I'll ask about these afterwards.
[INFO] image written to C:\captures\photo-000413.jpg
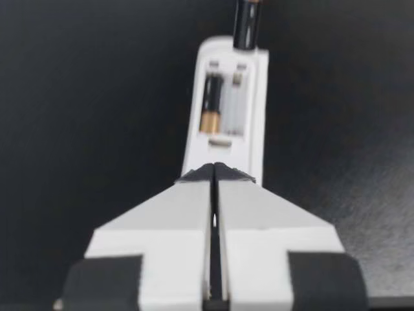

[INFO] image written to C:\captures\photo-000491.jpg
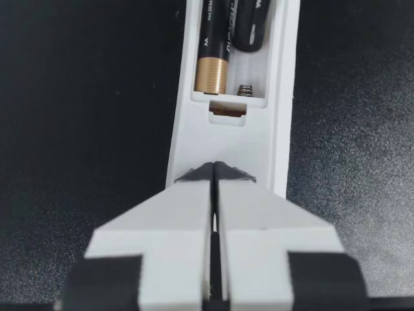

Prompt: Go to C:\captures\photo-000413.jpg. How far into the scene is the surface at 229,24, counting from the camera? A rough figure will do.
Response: Its depth is about 34cm.

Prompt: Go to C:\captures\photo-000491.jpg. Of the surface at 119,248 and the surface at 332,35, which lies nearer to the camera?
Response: That would be the surface at 119,248.

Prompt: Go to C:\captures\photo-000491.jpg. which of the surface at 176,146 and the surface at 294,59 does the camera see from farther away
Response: Looks like the surface at 294,59.

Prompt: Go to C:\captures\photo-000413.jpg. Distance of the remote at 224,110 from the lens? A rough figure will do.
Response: 29cm from the camera.

